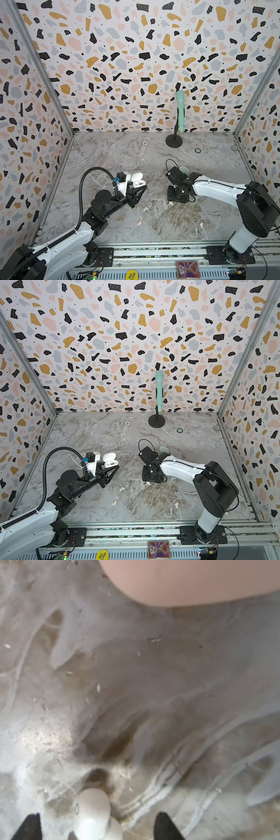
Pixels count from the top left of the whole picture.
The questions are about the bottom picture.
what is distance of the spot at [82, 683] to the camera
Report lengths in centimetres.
Approximately 10.2 centimetres

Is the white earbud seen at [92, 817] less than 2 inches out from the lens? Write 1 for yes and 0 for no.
0

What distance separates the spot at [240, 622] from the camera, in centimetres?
Approximately 9.2 centimetres

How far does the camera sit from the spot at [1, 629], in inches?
Approximately 3.7 inches

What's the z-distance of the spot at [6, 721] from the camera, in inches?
Approximately 4.3 inches

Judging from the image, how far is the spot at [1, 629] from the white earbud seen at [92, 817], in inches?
Approximately 3.2 inches

